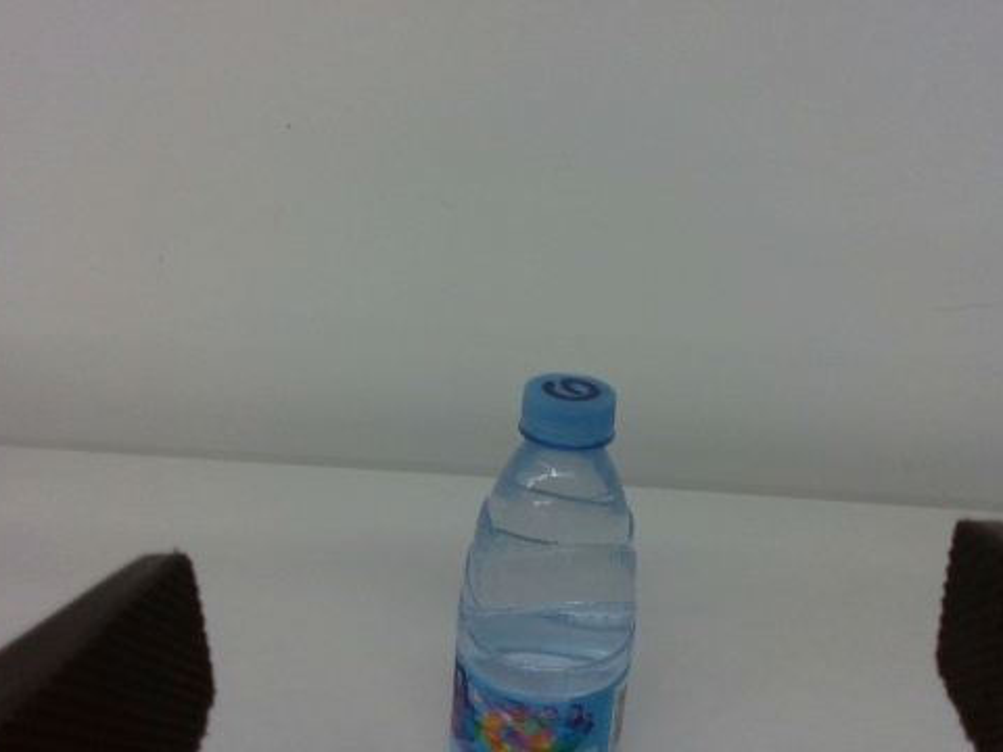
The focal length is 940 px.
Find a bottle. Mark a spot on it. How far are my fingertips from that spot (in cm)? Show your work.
Where the fingertips would meet: pixel (585, 635), depth ≈ 11.9 cm
Bottle: pixel (548, 577), depth ≈ 34.8 cm
Forward = object depth - fingertip depth = 34.8 - 11.9 = 22.9 cm
Right of the fingertips ≈ 0.1 cm
Down from the fingertips ≈ 4.1 cm
Distance = √(forward² + right² + down²) = √(22.9² + 0.1² + 4.1²) = 23.3 cm
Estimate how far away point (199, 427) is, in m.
0.66
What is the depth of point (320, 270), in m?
0.62
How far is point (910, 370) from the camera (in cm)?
65.0
